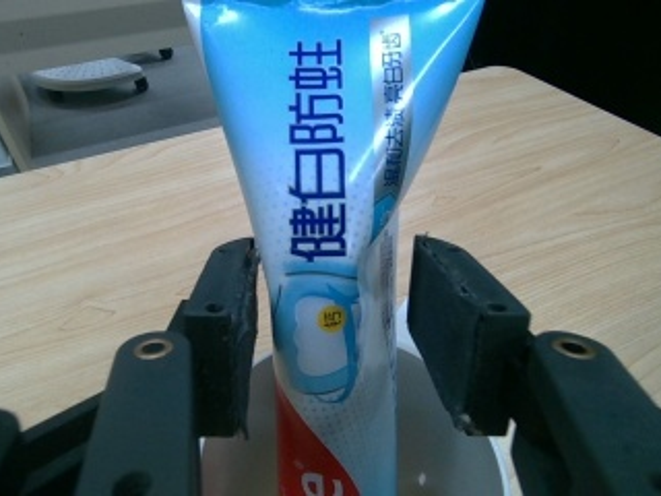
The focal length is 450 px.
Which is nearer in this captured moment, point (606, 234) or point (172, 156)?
point (606, 234)

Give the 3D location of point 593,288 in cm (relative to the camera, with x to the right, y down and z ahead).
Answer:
(16.1, 2.5, 29.1)

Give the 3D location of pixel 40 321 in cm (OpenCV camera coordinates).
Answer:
(-17.2, 4.3, 24.9)

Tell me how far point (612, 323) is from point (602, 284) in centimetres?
3.1

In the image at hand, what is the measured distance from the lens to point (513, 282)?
0.954ft

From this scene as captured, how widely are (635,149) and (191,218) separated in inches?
15.00

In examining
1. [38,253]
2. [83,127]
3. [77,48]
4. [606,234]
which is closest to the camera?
[38,253]

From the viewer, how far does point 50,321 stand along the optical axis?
24.9cm

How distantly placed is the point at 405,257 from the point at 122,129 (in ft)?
5.214

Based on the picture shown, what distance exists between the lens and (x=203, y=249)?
300 mm

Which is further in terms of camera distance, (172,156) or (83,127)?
(83,127)

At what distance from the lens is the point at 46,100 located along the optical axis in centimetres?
172.5

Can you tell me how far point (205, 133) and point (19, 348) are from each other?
0.813ft

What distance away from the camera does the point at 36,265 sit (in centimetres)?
27.9

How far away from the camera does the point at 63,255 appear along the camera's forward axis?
0.945ft

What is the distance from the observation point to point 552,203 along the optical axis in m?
0.350

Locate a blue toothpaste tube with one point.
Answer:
(319, 207)

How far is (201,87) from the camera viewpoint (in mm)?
1848
